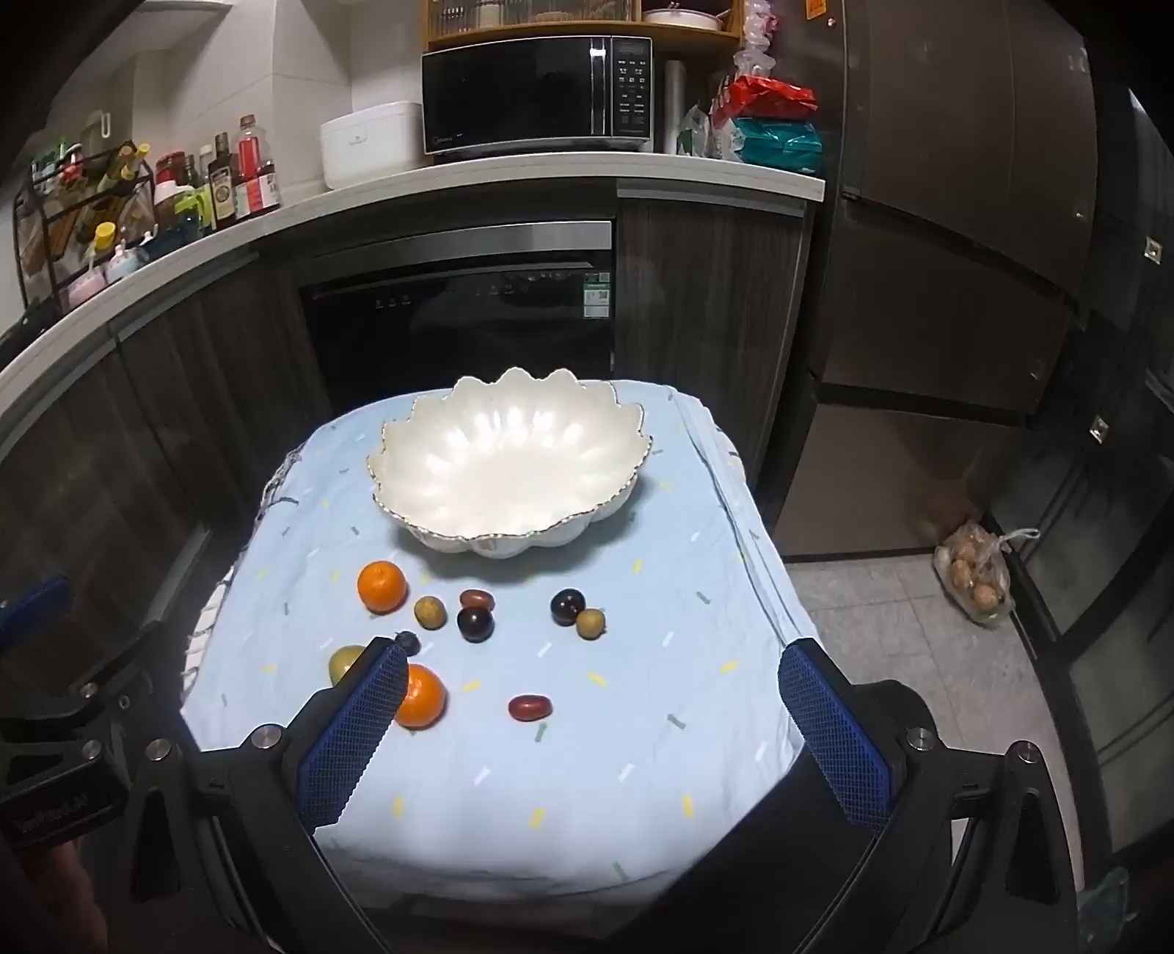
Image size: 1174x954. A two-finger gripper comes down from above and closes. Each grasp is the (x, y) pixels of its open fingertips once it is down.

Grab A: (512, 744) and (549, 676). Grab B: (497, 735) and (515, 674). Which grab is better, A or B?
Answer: A

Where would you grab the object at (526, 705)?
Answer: [[531, 685], [531, 732]]

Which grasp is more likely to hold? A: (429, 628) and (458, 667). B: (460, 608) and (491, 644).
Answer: B

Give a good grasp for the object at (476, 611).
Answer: [[448, 627], [504, 625]]

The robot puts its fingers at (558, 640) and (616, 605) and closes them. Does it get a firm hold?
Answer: Yes

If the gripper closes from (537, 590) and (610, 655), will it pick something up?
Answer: No

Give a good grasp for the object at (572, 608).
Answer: [[555, 638], [600, 595]]

